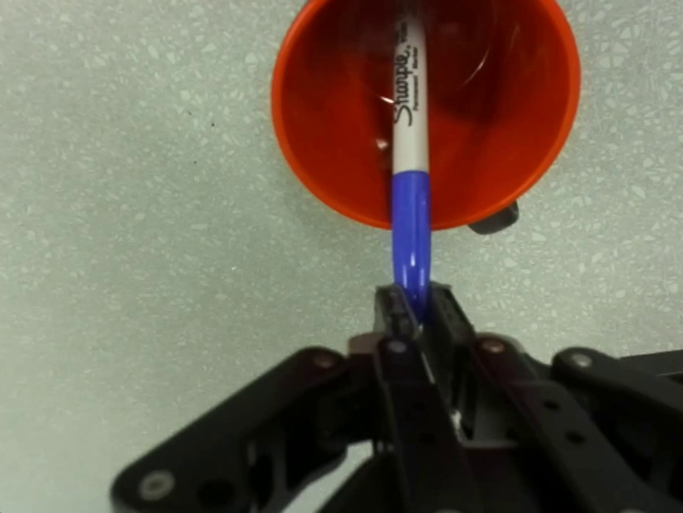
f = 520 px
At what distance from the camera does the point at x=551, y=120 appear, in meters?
~0.163 m
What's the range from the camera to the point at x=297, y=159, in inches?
~6.7 in
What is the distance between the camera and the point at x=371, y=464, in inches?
~3.6 in
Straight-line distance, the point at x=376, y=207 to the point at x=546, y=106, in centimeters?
~6.2 cm
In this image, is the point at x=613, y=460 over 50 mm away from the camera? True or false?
true
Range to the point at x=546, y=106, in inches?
~6.6 in
